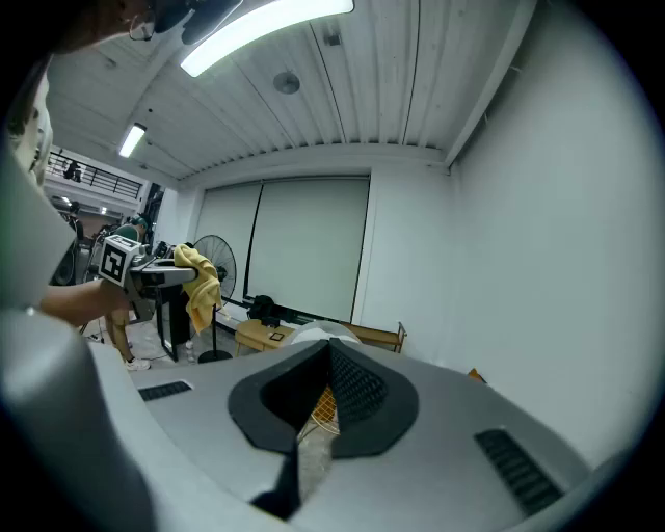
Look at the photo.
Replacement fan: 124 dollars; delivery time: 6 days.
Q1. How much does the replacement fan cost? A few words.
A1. 124 dollars

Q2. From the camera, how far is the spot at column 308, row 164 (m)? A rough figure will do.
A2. 2.0 m

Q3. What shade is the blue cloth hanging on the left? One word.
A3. Yellow

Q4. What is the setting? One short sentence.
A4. It is an indoor room with white walls and ceiling lights.

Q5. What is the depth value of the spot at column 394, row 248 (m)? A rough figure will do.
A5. 1.7 m

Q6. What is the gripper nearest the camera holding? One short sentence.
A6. It doesn't appear to be holding anything.

